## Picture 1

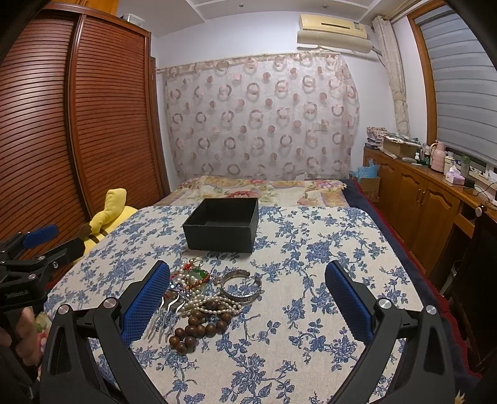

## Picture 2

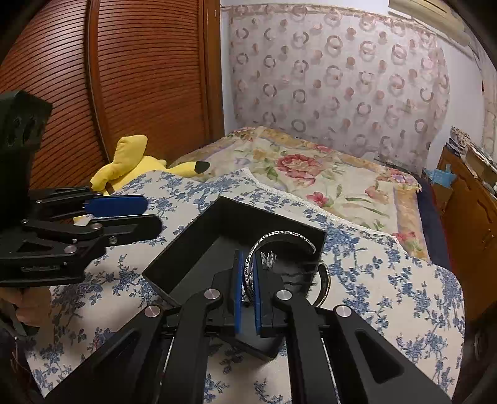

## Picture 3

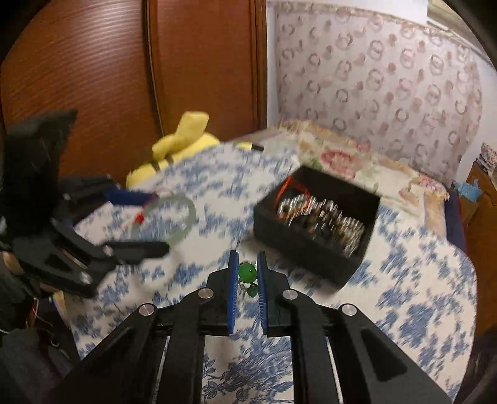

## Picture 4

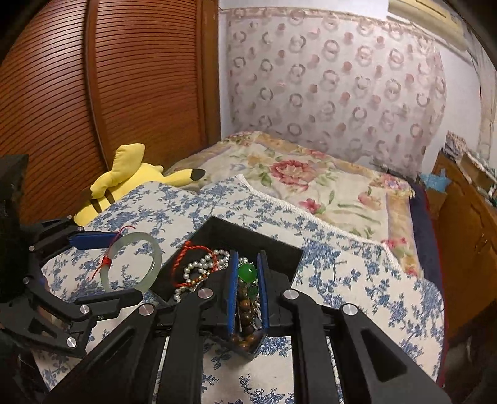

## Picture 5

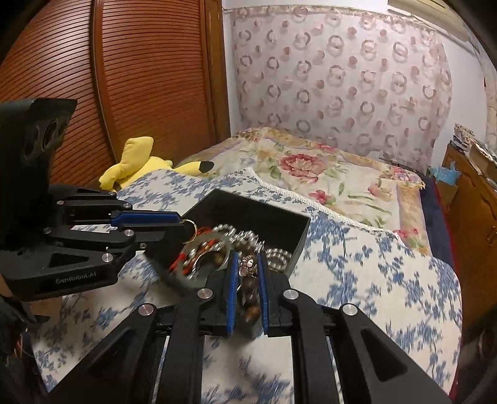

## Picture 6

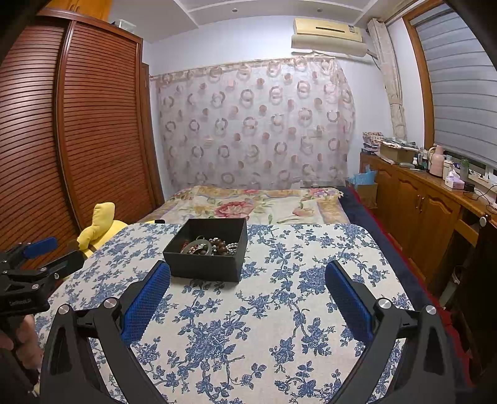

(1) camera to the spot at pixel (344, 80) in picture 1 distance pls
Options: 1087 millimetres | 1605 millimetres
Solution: 1605 millimetres
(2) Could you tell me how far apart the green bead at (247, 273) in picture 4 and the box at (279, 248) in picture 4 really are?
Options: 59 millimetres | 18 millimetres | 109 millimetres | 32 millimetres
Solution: 109 millimetres
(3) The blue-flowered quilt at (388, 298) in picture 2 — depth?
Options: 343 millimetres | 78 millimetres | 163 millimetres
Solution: 163 millimetres
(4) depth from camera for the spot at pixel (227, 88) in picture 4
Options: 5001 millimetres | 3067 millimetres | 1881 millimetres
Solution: 1881 millimetres
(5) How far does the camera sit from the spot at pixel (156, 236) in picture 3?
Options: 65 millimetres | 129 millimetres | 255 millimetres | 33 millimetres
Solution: 255 millimetres
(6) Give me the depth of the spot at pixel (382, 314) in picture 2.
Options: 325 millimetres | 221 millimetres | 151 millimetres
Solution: 151 millimetres
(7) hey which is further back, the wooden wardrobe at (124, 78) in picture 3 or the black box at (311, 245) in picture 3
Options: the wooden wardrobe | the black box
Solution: the wooden wardrobe
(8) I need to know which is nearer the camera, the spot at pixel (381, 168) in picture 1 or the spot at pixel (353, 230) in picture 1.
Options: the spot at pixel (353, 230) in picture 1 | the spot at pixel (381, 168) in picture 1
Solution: the spot at pixel (353, 230) in picture 1
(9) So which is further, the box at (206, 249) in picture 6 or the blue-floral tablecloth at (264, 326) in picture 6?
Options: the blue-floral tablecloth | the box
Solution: the box
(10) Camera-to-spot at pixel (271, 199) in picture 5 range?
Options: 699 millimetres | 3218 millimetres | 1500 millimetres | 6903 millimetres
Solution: 699 millimetres
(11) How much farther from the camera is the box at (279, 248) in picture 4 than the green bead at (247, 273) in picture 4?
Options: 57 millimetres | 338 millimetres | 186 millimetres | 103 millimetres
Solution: 103 millimetres
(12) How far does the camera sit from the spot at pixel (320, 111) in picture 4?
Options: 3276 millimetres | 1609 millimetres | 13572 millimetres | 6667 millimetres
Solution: 1609 millimetres
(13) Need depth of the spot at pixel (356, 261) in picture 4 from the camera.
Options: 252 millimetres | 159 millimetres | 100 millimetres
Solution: 252 millimetres
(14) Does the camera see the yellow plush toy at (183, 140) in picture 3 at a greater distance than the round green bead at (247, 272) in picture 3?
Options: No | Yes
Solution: Yes
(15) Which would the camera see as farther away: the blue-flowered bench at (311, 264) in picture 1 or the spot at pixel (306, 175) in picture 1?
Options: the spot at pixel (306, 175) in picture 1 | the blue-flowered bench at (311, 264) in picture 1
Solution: the spot at pixel (306, 175) in picture 1
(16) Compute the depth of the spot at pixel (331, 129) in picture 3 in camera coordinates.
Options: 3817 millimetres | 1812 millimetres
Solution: 1812 millimetres
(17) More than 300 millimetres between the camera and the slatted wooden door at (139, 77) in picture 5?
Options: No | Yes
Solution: Yes
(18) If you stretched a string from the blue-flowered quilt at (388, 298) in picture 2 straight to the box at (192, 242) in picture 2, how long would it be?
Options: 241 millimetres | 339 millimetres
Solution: 241 millimetres
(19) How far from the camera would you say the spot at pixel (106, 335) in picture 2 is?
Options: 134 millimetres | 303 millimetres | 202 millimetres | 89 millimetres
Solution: 134 millimetres
